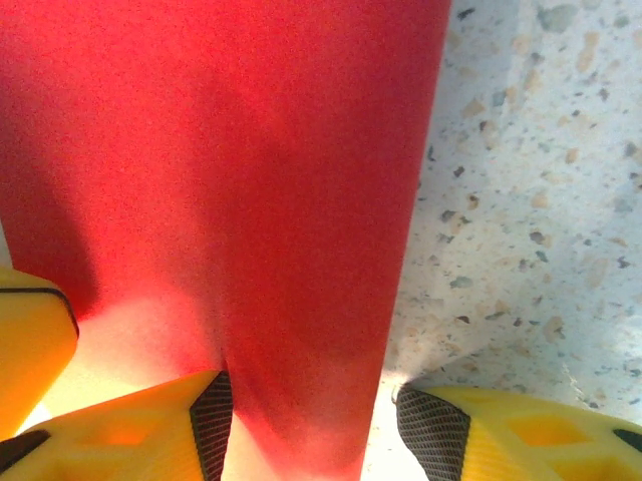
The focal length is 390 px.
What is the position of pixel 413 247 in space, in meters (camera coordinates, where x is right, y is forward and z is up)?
(0.016, 0.071, 0.000)

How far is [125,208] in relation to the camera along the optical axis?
0.258 ft

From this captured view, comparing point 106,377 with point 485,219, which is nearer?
point 485,219

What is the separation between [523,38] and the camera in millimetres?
54

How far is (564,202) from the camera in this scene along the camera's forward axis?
0.206 ft

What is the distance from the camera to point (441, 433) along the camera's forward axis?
80 millimetres

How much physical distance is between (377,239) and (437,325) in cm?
2.2

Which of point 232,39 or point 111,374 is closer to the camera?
point 232,39

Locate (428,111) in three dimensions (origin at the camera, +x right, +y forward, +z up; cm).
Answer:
(1.6, 6.1, 2.1)

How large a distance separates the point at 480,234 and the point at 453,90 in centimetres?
2.5

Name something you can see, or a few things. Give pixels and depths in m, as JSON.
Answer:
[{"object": "paper", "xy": [232, 200], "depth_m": 0.073}]

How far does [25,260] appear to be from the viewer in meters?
0.089

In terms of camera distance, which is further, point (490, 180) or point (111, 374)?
point (111, 374)

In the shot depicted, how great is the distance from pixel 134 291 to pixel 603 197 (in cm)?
9.2

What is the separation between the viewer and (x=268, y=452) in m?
0.100

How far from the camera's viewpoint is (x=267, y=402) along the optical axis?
92 mm

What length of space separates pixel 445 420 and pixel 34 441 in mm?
71

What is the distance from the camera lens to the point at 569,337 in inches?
2.88
